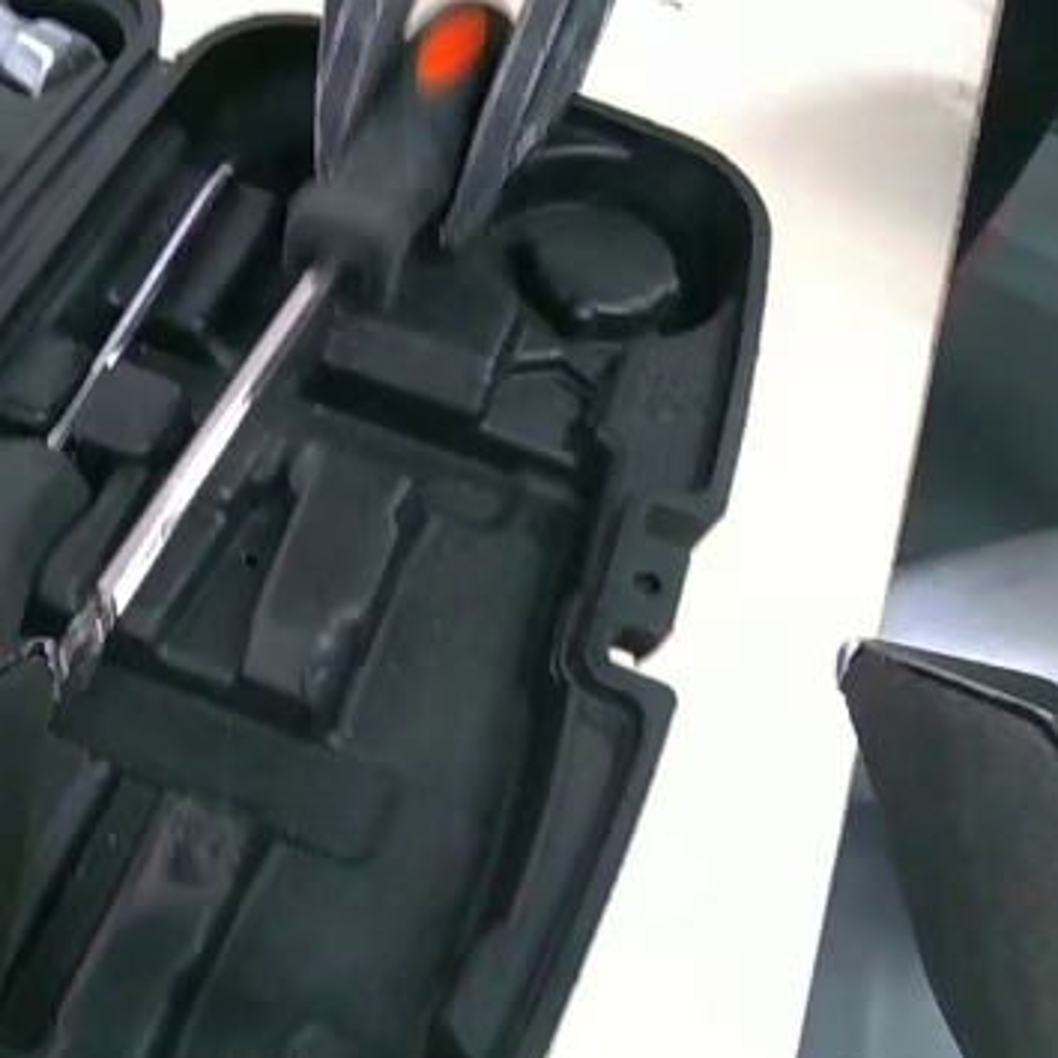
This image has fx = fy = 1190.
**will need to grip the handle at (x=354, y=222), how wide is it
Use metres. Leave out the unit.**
0.021

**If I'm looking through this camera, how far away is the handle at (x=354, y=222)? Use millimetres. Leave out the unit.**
224

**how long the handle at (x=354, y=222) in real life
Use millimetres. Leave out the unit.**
61

